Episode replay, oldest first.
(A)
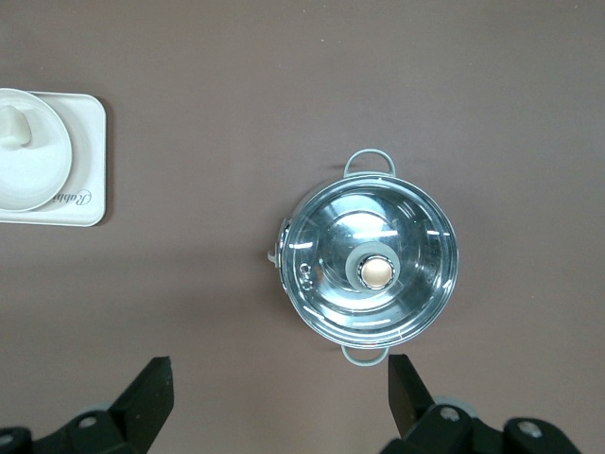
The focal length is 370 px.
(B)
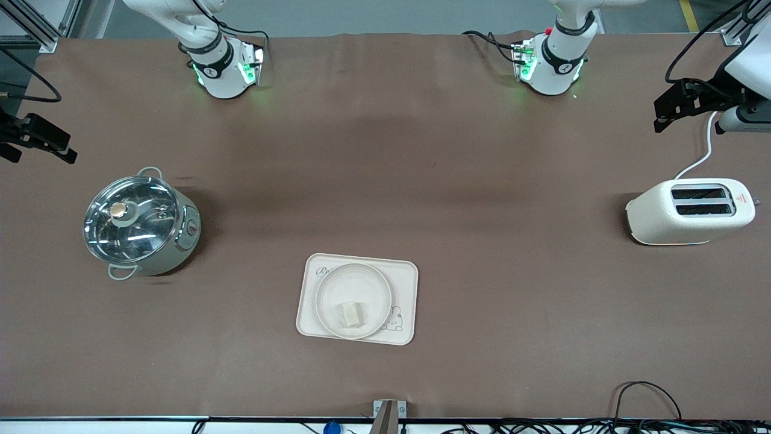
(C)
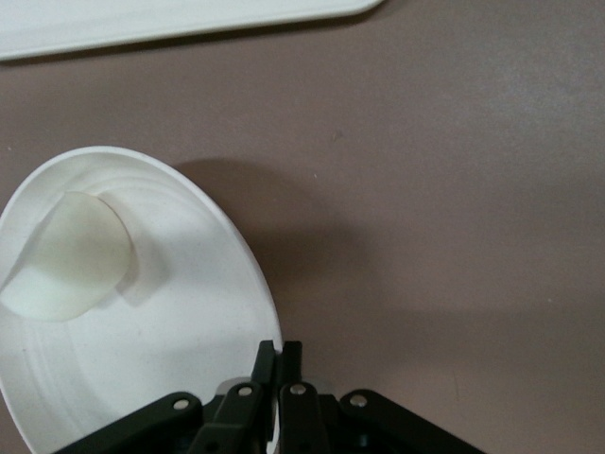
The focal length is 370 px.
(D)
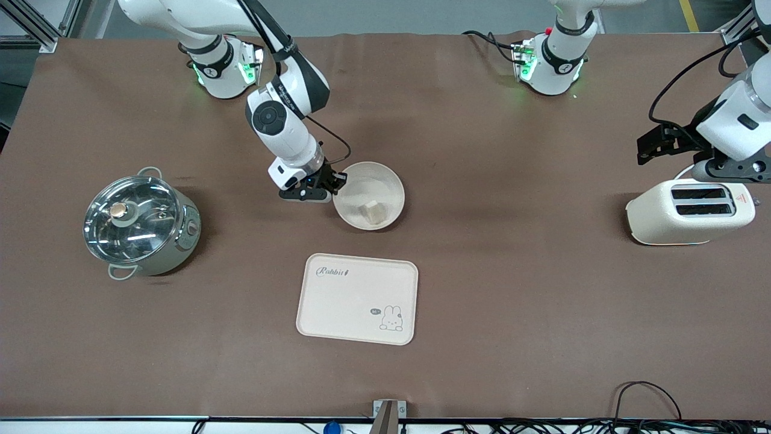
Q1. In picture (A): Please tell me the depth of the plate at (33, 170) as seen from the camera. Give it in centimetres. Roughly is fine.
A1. 62 cm

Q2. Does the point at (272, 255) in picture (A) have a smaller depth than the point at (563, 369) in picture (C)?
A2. No

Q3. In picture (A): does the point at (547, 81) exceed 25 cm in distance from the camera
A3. Yes

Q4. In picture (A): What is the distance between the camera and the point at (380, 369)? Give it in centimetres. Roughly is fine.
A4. 65 cm

